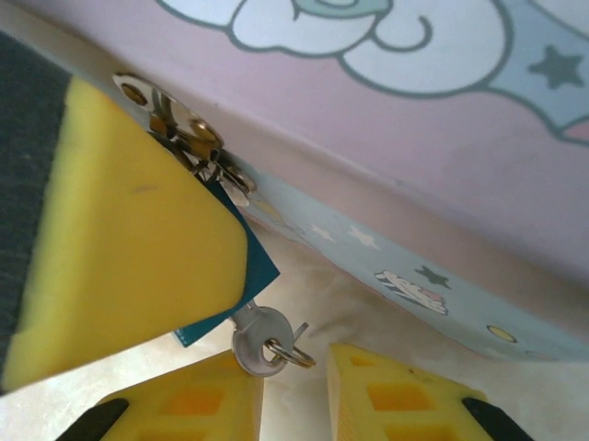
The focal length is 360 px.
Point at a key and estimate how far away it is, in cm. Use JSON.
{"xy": [262, 341], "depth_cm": 7.7}
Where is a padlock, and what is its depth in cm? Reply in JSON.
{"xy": [250, 269], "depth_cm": 7.3}
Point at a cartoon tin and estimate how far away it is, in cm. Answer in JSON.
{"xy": [414, 139], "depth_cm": 4.4}
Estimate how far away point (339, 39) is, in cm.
4.9
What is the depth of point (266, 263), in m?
0.075
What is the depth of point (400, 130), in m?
0.044
